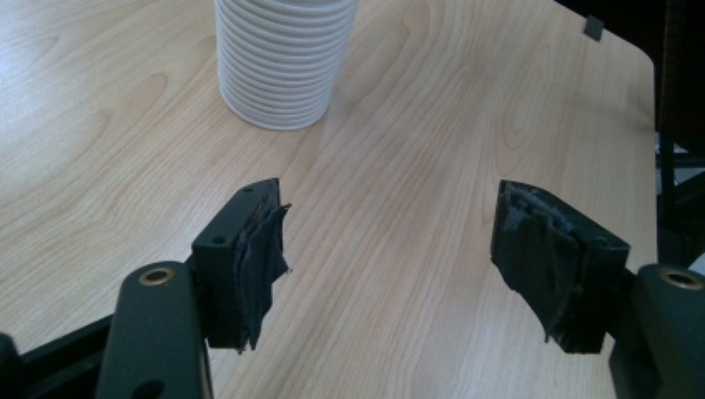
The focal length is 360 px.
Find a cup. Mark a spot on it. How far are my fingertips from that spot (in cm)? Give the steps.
Where the fingertips would meet: pixel (384, 220), depth ≈ 11.2 cm
Cup: pixel (283, 37), depth ≈ 16.9 cm
Ahead = object depth - fingertip depth = 16.9 - 11.2 = 5.7 cm
Right of the fingertips ≈ -4.2 cm
Down from the fingertips ≈ -8.3 cm
Total distance = √(ahead² + right² + down²) = √(5.7² + (-4.2)² + (-8.3)²) = 10.9 cm
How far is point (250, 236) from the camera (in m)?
0.08
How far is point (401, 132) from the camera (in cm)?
25.1
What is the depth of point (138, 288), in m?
0.07
